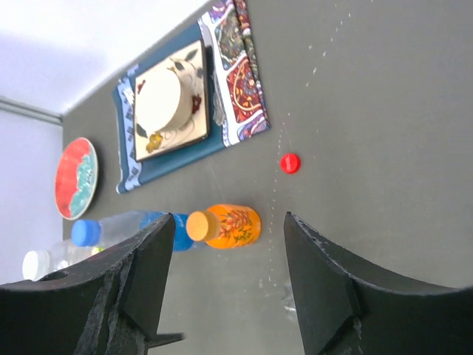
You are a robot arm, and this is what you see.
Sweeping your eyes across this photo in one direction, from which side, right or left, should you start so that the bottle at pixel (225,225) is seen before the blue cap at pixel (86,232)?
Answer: right
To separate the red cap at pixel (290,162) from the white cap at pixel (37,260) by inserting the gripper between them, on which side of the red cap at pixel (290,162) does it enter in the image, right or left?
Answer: left
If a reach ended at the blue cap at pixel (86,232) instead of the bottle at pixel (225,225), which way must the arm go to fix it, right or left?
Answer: right
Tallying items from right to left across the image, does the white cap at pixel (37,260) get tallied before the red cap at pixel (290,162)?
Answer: no
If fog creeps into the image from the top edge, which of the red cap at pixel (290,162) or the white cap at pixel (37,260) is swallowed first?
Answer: the red cap
